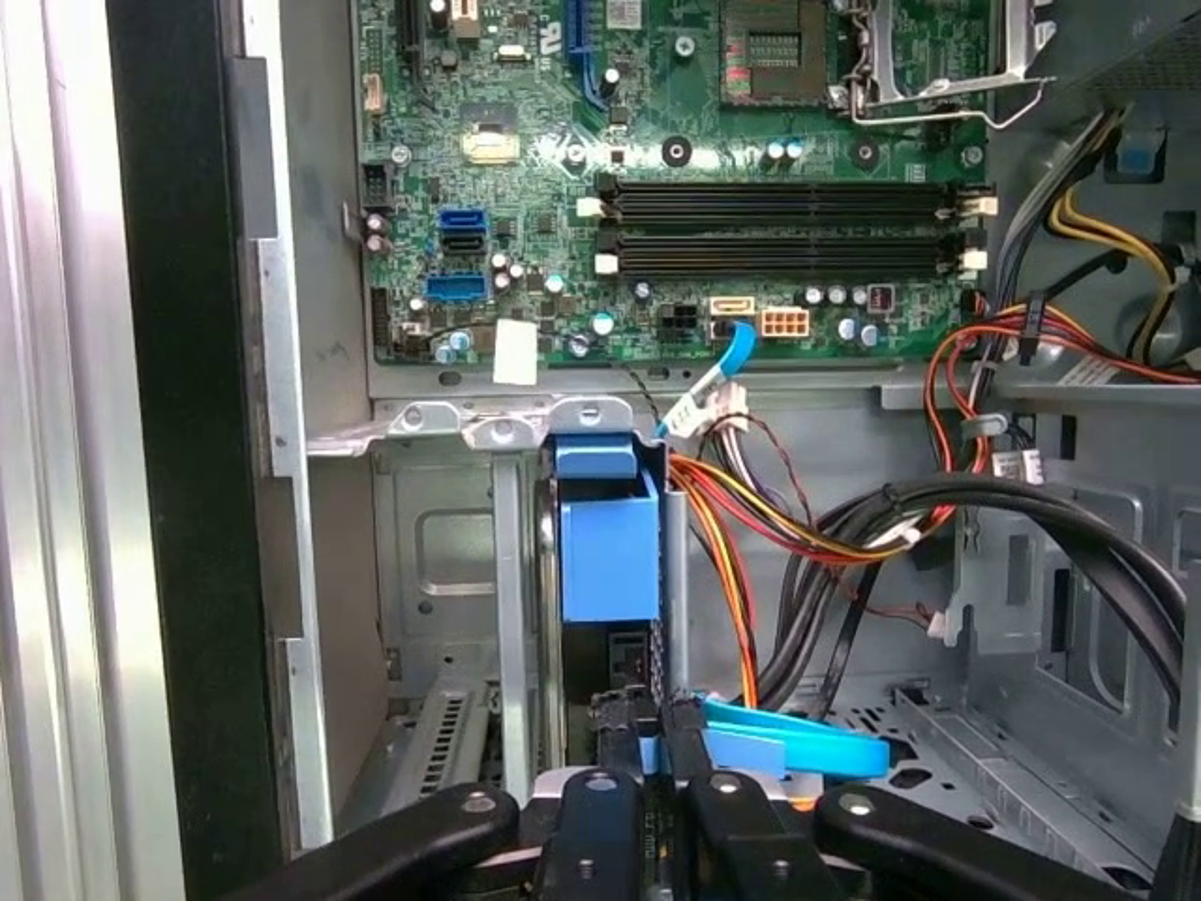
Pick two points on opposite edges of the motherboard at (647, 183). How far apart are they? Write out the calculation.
Real size ≈ 24.8 cm
Opposite edges: (361, 183), (980, 183)
Size in pixels = 980 − 361 = 619 px
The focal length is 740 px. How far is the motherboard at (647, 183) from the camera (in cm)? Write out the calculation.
Distance = focal length × real size ÷ size in pixels = 740 × 24.8 ÷ 619 = 29.6 cm
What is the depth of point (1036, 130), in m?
0.313
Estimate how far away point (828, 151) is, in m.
0.299
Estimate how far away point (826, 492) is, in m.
0.327
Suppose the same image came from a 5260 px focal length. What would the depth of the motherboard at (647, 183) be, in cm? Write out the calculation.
Distance = focal length × real size ÷ size in pixels = 5260 × 24.8 ÷ 619 = 210.7 cm
